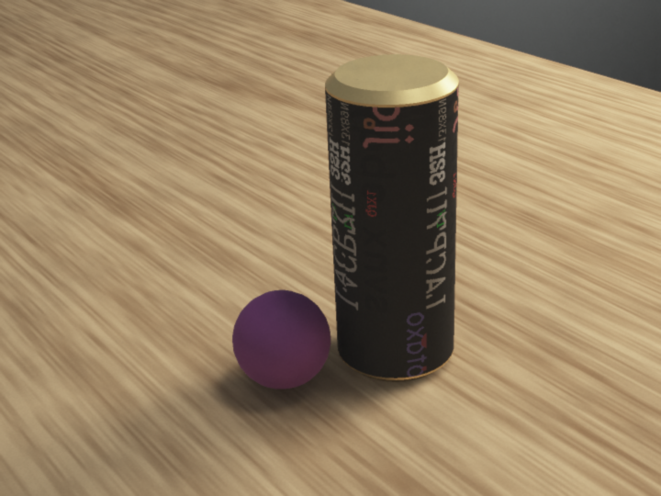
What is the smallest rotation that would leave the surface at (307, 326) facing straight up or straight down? 50 deg
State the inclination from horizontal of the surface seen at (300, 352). 76 deg
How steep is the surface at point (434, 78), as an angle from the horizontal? 2 deg
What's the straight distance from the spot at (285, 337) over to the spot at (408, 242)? 6.4 centimeters
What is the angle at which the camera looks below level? 28 deg
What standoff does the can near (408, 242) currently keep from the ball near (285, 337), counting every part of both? 0.5 centimeters
